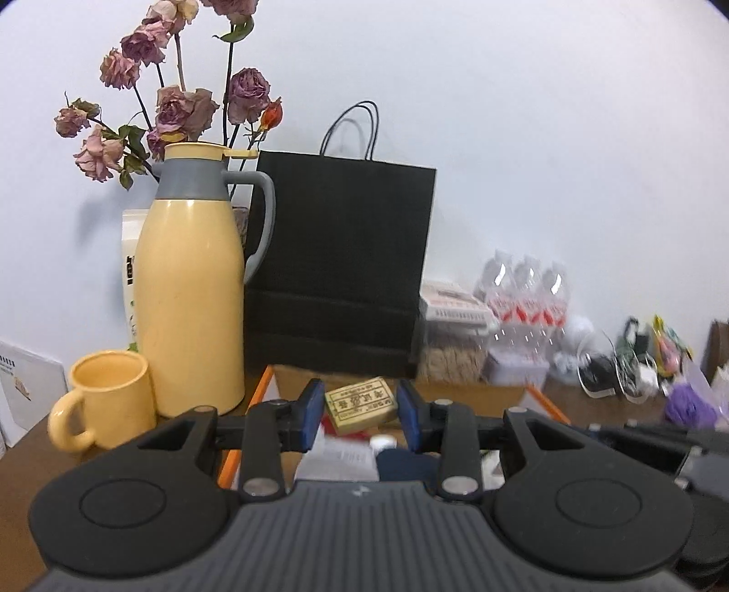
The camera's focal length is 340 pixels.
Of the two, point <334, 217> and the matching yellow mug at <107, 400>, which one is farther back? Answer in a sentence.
Between the matching yellow mug at <107, 400> and point <334, 217>, the one that lies farther from the camera is point <334, 217>.

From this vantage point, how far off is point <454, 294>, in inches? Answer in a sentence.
The camera's distance to point <454, 294> comes out to 19.8 in.

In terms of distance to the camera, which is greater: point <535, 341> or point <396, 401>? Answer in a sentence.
For point <535, 341> versus point <396, 401>, the deeper object is point <535, 341>.

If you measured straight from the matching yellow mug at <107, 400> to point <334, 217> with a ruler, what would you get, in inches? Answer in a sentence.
The distance of the matching yellow mug at <107, 400> from point <334, 217> is about 14.2 in.

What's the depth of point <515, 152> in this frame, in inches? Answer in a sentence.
The distance from the camera to point <515, 152> is 20.9 in.

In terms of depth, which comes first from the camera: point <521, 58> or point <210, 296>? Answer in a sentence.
In the comparison between point <521, 58> and point <210, 296>, the closer to the camera is point <210, 296>.

